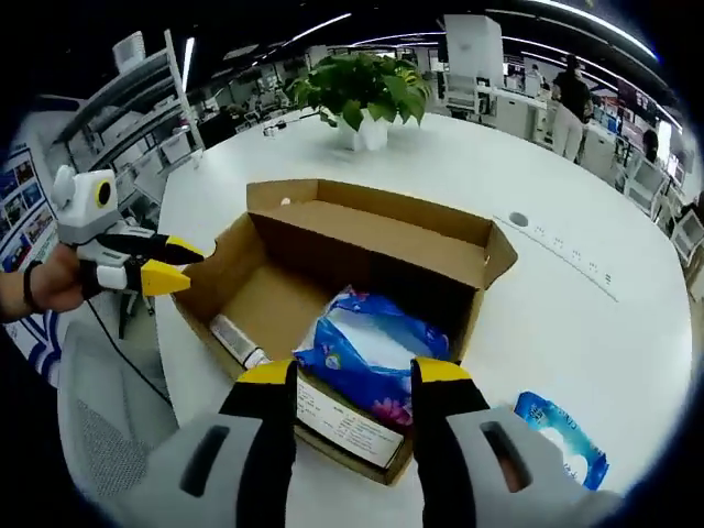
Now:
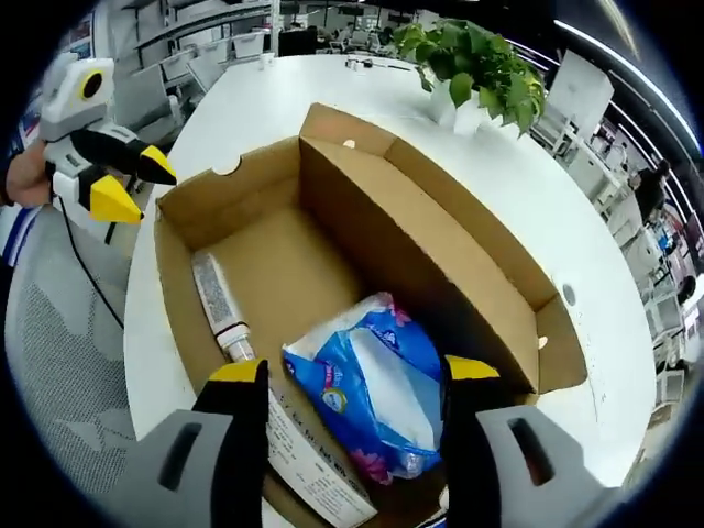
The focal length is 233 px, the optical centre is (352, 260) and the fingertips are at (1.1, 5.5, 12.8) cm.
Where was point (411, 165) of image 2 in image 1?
[340, 195]
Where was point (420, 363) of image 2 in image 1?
[384, 313]
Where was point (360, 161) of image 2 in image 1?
[298, 210]
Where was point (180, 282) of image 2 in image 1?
[210, 339]
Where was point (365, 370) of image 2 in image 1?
[346, 334]
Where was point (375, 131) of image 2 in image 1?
[300, 183]
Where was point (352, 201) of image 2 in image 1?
[306, 239]
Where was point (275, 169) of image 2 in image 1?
[242, 240]
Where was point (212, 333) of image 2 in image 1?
[240, 363]
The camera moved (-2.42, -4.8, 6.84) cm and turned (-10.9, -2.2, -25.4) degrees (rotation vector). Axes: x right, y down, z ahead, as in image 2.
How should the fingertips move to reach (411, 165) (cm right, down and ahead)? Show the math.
In image 1: (340, 195)
Lens distortion: too large to triangulate
Depth: about 28.7 cm
Right of the camera: about 7.9 cm
Down from the camera: about -12.7 cm
From the fingertips = (right, down, depth) - fingertips = (7.9, -12.7, 28.7) - (1.1, 5.5, 12.8) = (6.8, -18.2, 15.9) cm
Between the fingers? no
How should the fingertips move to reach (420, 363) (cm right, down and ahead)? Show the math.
In image 1: (384, 313)
Lens distortion: too large to triangulate
Depth: about 13.5 cm
Right of the camera: about 4.4 cm
Down from the camera: about 6.7 cm
From the fingertips = (right, down, depth) - fingertips = (4.4, 6.7, 13.5) - (1.1, 5.5, 12.8) = (3.3, 1.2, 0.7) cm
Between the fingers? maybe
